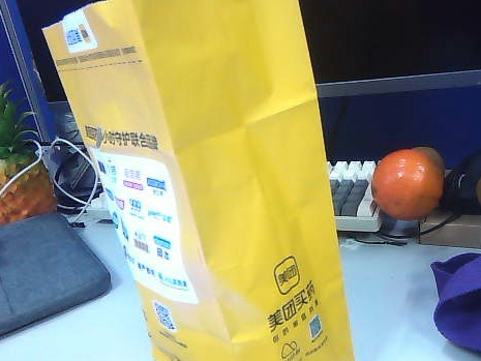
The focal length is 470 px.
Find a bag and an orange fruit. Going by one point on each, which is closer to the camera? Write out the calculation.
Bag: at (187, 79), depth ≈ 21.8 cm
Orange fruit: at (407, 184), depth ≈ 50.4 cm
Depths: 21.8 < 50.4
Closer to the camera: bag
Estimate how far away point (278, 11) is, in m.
0.244
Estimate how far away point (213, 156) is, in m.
0.234
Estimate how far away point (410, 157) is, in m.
0.518
